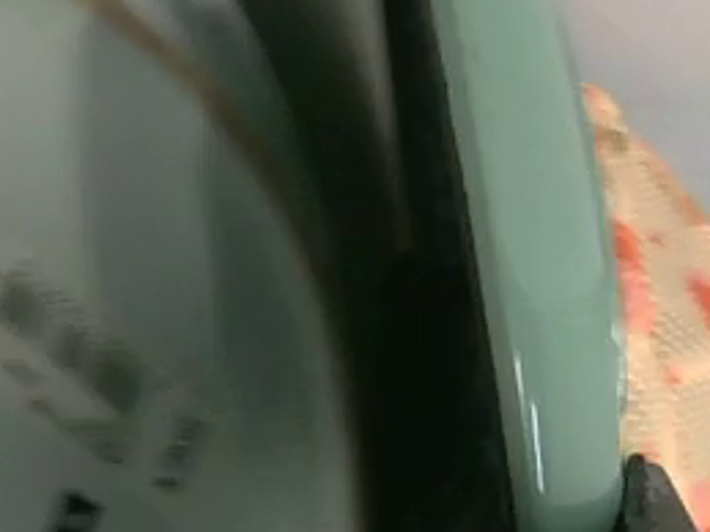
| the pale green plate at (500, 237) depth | 109 mm |
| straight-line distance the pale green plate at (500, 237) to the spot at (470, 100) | 15 mm |
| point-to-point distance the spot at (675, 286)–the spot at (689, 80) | 140 mm |
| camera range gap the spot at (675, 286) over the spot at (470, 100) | 132 mm |
